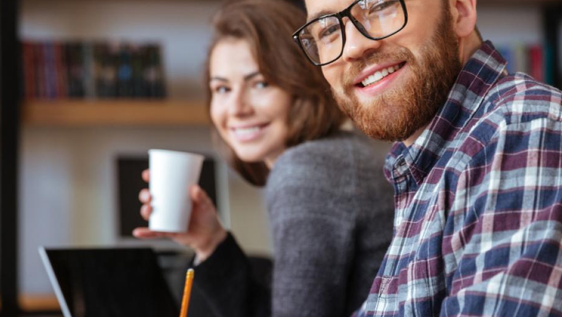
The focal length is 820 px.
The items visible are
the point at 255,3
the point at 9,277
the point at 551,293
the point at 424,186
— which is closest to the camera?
the point at 551,293

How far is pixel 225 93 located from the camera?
1853 millimetres

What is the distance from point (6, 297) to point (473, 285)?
2510 millimetres

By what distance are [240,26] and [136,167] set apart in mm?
1500

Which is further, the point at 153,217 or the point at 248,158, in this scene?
the point at 248,158

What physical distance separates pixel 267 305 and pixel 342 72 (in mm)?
751

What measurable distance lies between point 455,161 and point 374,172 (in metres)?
0.69

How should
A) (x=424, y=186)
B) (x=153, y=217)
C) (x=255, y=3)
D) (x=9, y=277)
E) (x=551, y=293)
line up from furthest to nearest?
(x=9, y=277), (x=255, y=3), (x=153, y=217), (x=424, y=186), (x=551, y=293)

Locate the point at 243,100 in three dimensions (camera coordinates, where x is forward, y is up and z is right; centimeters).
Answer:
(179, 13, -8)

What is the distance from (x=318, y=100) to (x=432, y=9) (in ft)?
2.37

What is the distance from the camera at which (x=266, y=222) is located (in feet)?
11.4

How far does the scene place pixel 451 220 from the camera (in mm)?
803

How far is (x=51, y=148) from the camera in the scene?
129 inches

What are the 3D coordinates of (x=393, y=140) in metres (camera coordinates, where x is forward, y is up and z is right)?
(1.01, 0.02, 0.14)

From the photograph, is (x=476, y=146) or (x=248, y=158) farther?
(x=248, y=158)

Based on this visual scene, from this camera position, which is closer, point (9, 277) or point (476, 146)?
point (476, 146)

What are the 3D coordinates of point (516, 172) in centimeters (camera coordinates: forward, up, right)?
(76, -1, 22)

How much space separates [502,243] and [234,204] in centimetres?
274

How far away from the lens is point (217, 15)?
184 cm

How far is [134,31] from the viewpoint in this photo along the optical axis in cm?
335

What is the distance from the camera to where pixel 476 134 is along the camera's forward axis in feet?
2.70

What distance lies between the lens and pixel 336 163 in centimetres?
151

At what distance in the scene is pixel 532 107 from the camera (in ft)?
2.62
